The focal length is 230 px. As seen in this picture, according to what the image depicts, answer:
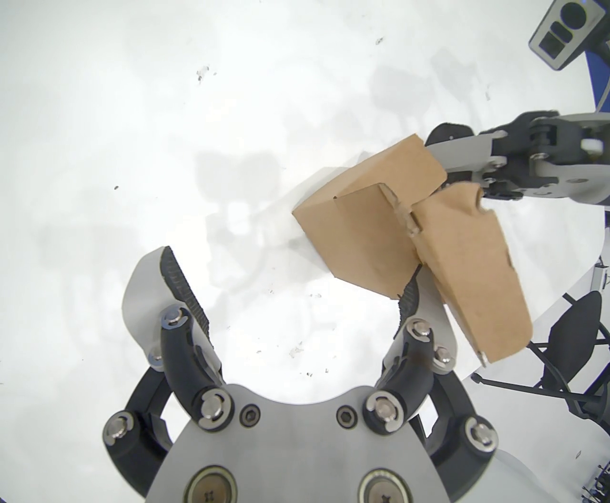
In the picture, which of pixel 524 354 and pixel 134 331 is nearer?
pixel 134 331

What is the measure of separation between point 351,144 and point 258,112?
0.092m

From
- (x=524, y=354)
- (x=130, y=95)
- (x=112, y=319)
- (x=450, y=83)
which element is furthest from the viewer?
(x=524, y=354)

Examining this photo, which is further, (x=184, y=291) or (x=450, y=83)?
(x=450, y=83)

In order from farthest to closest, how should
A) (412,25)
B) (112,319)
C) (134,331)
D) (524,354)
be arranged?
1. (524,354)
2. (412,25)
3. (112,319)
4. (134,331)

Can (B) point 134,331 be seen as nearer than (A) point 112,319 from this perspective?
Yes

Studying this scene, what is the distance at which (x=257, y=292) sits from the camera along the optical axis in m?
0.218

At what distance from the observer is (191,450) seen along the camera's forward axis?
0.169ft

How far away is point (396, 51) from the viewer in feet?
0.715

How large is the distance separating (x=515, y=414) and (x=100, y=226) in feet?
9.148

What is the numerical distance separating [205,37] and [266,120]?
0.257ft

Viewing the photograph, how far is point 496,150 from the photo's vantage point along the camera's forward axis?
14.2 centimetres

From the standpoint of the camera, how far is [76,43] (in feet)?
0.482

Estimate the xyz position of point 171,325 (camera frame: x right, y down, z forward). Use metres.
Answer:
(-0.042, 0.022, 0.075)

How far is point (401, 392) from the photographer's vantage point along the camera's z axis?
0.065 metres

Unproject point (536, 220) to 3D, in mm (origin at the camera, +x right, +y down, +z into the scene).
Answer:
(362, -56, 320)

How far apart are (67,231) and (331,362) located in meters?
0.270

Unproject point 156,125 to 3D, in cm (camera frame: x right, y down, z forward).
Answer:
(-11.0, -10.3, 17.2)

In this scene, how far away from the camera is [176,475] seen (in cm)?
4.8

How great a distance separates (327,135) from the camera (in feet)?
0.698

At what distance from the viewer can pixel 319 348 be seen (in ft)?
0.813

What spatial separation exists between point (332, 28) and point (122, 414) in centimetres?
30.4

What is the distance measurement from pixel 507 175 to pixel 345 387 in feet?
0.839
